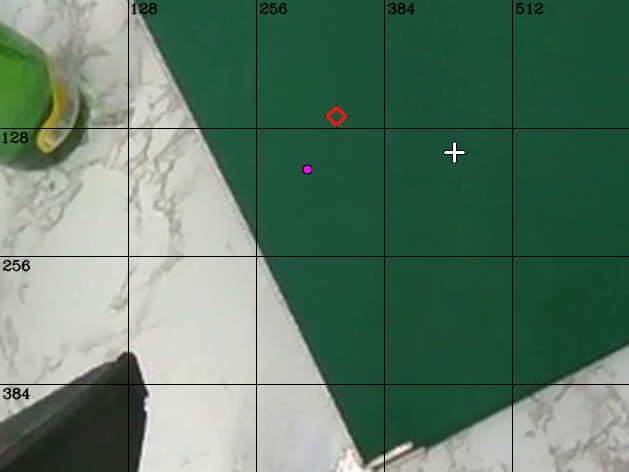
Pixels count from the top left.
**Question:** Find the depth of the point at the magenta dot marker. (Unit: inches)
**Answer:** About 17.6 in

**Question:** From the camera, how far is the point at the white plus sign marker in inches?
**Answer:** About 16.9 in

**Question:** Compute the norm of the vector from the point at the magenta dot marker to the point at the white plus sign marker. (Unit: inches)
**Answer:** About 2.7 in

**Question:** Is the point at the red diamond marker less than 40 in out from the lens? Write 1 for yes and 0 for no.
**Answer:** 1

